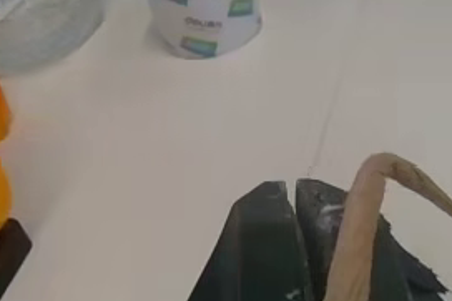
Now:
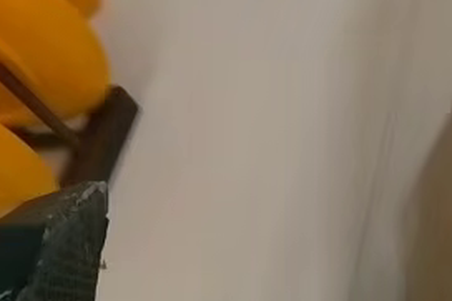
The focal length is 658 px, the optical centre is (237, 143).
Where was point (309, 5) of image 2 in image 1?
[211, 169]
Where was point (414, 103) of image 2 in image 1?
hidden
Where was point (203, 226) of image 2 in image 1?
out of view
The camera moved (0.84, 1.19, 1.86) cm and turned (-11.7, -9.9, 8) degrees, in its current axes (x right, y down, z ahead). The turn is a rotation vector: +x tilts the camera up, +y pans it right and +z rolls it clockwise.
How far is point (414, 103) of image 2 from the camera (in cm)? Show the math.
In image 1: hidden, so can't triangulate
Depth ≈ 32.0 cm
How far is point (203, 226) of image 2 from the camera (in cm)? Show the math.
In image 1: out of view, so can't triangulate
Depth ≈ 33.2 cm
